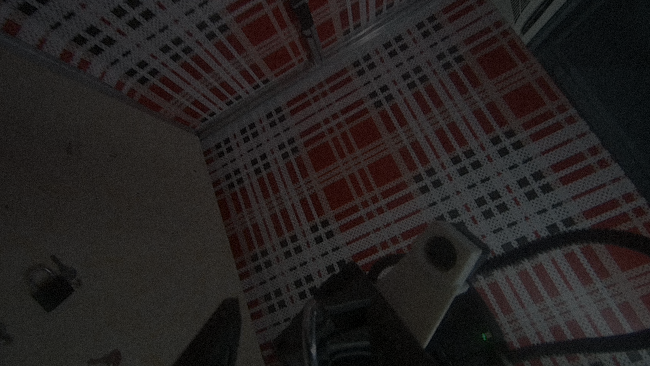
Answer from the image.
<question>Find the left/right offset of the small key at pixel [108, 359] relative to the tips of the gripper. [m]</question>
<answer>0.262 to the left</answer>
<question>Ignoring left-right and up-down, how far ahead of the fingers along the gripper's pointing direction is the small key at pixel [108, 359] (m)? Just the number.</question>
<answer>0.142</answer>
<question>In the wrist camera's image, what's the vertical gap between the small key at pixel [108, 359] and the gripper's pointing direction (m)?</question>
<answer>0.286 down</answer>
